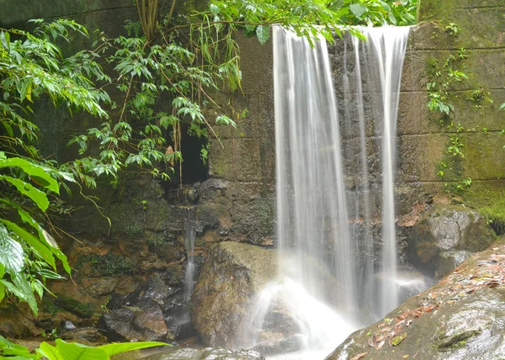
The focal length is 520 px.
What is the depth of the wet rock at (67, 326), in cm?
562.9
